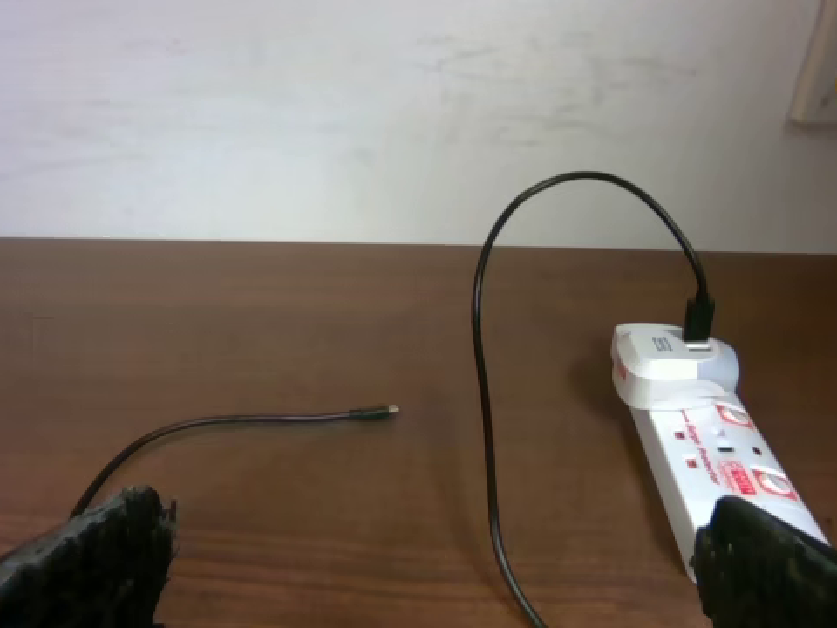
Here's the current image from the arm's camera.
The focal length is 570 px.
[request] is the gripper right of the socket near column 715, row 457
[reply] No
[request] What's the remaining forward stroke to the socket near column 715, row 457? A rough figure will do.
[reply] Something like 18 cm.
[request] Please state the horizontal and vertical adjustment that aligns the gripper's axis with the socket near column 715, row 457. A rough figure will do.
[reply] You'd move 15 cm to the right and 13 cm down.
